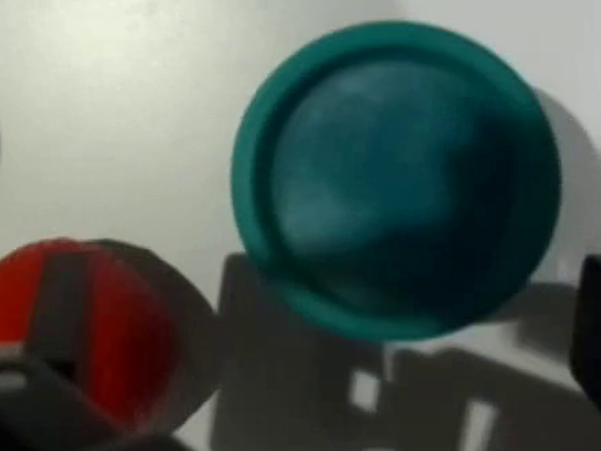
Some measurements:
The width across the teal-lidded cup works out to 0.051 meters.
